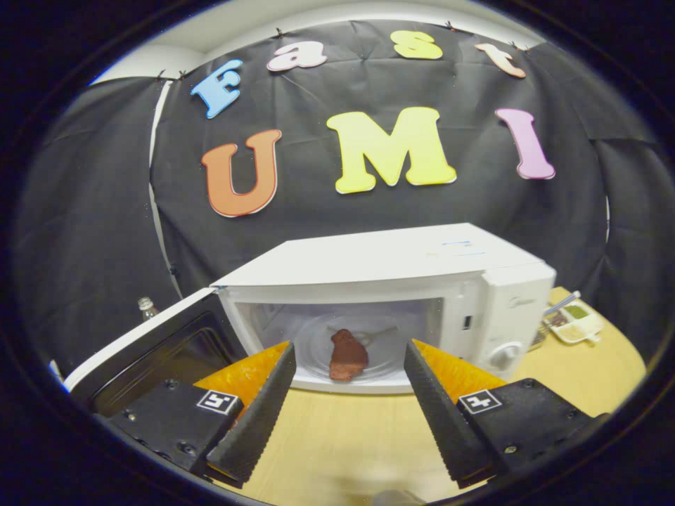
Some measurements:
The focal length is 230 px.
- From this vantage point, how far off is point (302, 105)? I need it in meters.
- 0.597 m from the camera.
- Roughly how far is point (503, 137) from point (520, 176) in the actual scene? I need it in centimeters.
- 15.7 cm
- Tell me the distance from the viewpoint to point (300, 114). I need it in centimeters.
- Around 60.8 cm.
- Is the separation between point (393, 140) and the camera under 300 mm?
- No
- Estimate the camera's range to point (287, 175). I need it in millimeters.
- 656 mm or so.
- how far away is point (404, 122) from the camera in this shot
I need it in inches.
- The camera is 22.6 in from point (404, 122).
